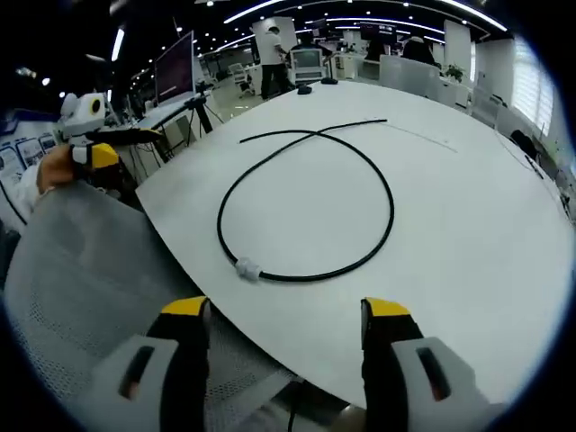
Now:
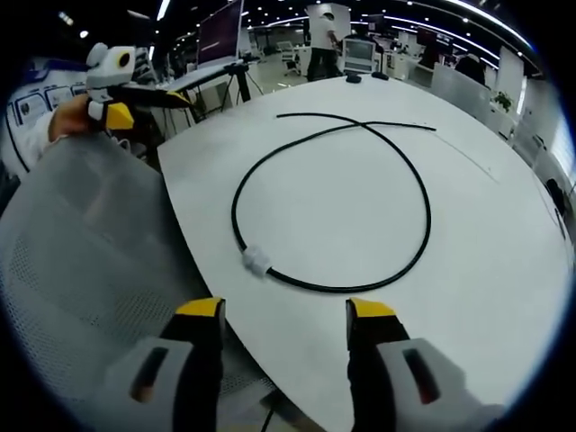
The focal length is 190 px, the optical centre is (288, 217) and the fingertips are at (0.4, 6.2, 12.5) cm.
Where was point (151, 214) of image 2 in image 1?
[144, 253]
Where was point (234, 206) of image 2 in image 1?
[219, 226]
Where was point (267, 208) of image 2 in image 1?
[248, 223]
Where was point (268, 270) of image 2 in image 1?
[260, 274]
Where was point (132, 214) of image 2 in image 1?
[126, 254]
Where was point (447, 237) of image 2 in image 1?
[411, 216]
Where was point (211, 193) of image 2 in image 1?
[195, 220]
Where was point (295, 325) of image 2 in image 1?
[294, 315]
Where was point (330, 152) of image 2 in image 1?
[294, 164]
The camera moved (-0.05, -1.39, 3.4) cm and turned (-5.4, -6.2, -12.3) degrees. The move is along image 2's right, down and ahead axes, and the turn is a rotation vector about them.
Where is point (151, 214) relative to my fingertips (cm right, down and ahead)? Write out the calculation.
Same point in image 1: (144, 253)
Lens distortion: too large to triangulate
Estimated depth ≈ 25.1 cm
Right of the camera ≈ -22.2 cm
Down from the camera ≈ -0.4 cm
From the fingertips = (right, down, depth) - fingertips = (-22.2, -0.4, 25.1) - (0.4, 6.2, 12.5) = (-22.6, -6.6, 12.6) cm
If I closed now, would that point be between the fingertips? no
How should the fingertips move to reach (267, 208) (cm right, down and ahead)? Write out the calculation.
Same point in image 1: (248, 223)
Lens distortion: small
With the camera's turn undone = (248, 223) rotated by (5.4, 6.2, 12.3) degrees = (270, 199)
Disparity in y = 199 - 208 = -9 px, too small to triangulate
Estimated depth ≈ 24.8 cm
Right of the camera = (x - centre x) * depth / focal length = (267 - 288) * 24.8 / 190 = -2.7 cm
Down from the camera = (y - centre y) * depth / focal length = (208 - 217) * 24.8 / 190 = -1.2 cm
From the fingertips = (right, down, depth) - fingertips = (-2.7, -1.2, 24.8) - (0.4, 6.2, 12.5) = (-3.1, -7.4, 12.3) cm
If I closed now, would that point be between the fingertips? no
